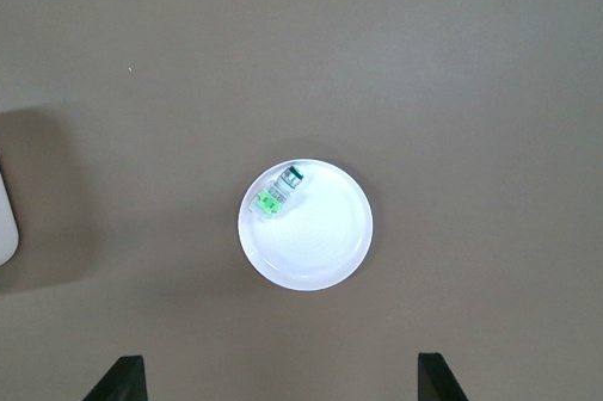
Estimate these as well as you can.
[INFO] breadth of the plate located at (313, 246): 7.3 inches
